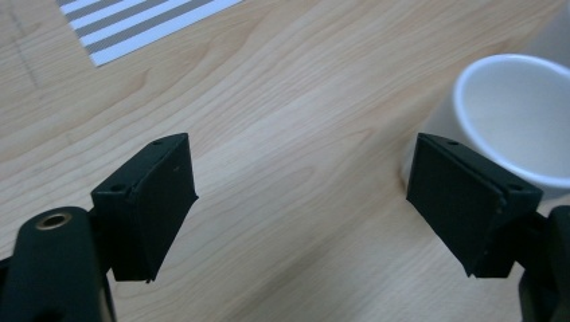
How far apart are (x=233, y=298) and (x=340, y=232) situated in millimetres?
66

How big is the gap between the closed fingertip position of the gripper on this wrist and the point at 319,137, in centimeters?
8.3

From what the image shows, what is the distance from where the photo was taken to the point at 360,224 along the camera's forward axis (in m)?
0.16

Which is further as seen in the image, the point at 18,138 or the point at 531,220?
the point at 18,138

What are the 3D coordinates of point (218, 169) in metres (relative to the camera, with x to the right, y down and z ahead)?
(-0.041, 0.005, 0.178)

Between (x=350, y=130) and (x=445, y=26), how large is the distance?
0.442 ft

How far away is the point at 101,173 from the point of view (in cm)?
17.5

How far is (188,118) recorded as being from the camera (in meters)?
0.19

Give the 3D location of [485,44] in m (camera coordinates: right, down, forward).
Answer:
(0.158, -0.092, 0.228)

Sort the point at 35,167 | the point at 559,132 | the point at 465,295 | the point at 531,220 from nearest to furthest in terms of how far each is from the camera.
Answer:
1. the point at 531,220
2. the point at 559,132
3. the point at 465,295
4. the point at 35,167

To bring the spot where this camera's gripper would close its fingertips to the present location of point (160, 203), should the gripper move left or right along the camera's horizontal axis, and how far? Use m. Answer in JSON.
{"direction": "left", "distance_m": 0.038}

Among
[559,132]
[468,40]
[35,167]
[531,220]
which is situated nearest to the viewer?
[531,220]

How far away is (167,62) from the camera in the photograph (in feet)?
0.70

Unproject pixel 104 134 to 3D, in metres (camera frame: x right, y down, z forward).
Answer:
(-0.117, -0.017, 0.187)

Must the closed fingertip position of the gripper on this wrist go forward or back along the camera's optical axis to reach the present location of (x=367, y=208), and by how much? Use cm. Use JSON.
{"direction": "forward", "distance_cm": 6.1}

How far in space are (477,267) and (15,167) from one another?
0.782ft

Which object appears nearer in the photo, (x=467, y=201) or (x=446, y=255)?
(x=467, y=201)

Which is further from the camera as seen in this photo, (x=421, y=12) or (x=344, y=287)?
(x=421, y=12)

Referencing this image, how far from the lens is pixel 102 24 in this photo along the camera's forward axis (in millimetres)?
231

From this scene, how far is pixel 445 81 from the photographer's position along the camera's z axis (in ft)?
0.69

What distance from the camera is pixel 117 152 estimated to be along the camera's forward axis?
18.2cm

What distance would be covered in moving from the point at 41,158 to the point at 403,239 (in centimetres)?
22.2

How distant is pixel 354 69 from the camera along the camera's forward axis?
8.44 inches

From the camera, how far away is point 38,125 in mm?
190

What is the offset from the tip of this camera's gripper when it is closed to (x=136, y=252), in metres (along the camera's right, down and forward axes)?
(-0.041, 0.027, -0.037)

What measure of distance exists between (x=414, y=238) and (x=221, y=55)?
0.18m

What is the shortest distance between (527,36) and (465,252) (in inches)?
9.73
